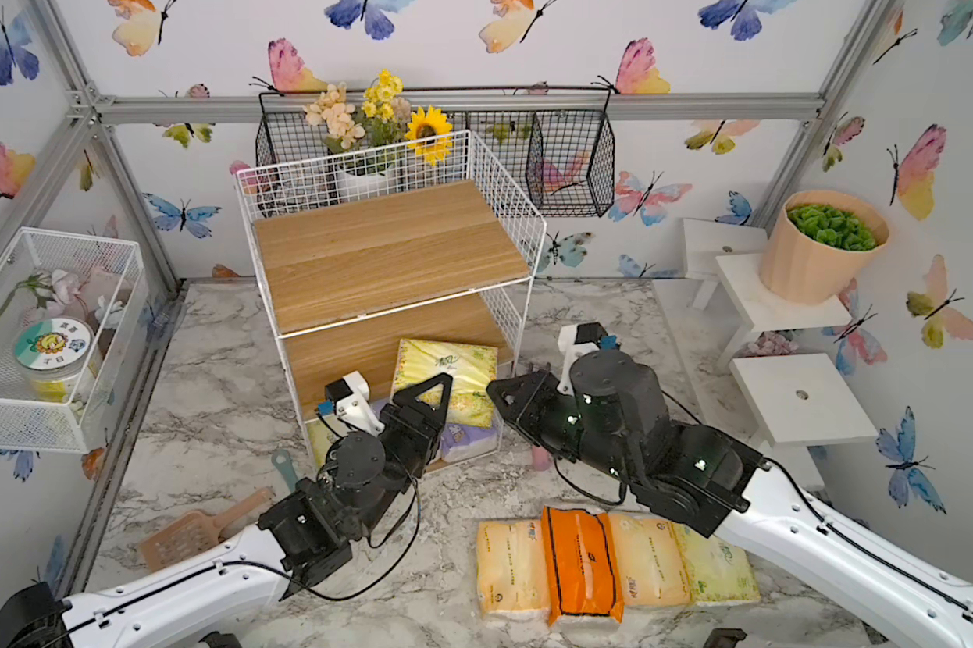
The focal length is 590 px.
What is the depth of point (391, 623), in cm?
82.1
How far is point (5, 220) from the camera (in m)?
0.76
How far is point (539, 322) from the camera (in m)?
1.17
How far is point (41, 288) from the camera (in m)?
0.77
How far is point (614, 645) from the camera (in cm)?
80.1
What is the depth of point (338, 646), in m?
0.80
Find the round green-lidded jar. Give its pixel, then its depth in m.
(52, 351), 0.661 m
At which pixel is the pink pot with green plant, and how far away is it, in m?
(818, 245), 0.791 m
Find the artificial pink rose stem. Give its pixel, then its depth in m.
(95, 293), 0.800 m
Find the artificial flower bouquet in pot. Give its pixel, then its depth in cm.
(368, 131), 86.6 cm
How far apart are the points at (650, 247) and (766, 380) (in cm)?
37.8
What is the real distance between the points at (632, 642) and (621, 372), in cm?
49.9
